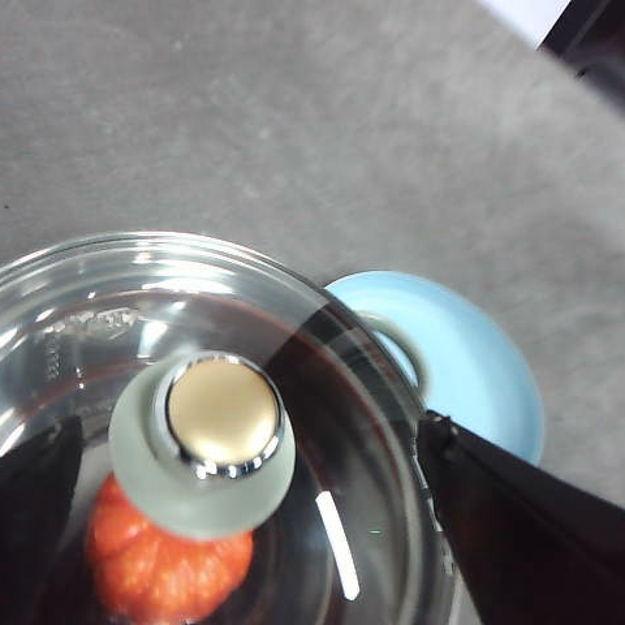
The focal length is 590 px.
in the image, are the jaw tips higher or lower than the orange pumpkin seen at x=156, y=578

The jaw tips are higher in the image.

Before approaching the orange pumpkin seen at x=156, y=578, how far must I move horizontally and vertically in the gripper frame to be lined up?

It's 4.1 centimeters left and 12.5 centimeters down in the gripper's frame.

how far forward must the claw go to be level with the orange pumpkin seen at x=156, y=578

8.4 centimeters in the pointing direction.

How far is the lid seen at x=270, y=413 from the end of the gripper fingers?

I estimate 7.5 centimeters.

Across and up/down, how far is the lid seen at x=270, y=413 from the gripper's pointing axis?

Aligning the claw with the lid seen at x=270, y=413 in the gripper's frame takes 0.6 centimeters right and 3.4 centimeters down.

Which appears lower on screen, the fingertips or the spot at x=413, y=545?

The spot at x=413, y=545 is lower in the shot.

